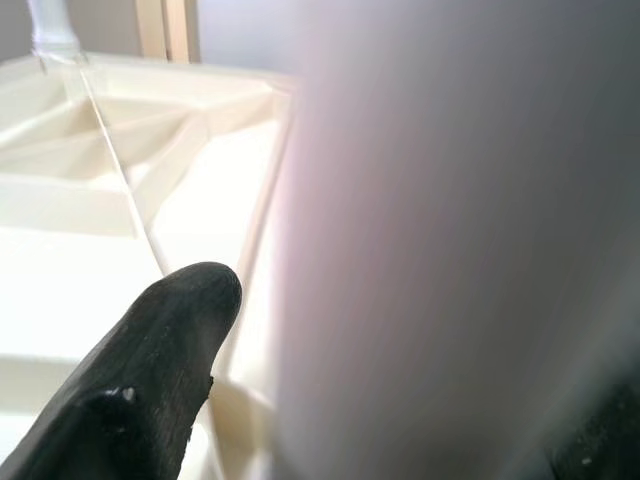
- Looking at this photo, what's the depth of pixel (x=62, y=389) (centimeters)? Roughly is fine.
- 6 centimeters, roughly.
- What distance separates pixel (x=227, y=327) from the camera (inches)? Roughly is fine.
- Maybe 4 inches.
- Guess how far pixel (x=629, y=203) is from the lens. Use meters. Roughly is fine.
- About 0.08 meters from the camera.
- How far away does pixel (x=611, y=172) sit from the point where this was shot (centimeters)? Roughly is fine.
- That's 8 centimeters.
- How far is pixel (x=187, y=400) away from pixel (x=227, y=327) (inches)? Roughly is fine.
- ~1 inch
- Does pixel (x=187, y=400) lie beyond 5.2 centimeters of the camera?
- Yes
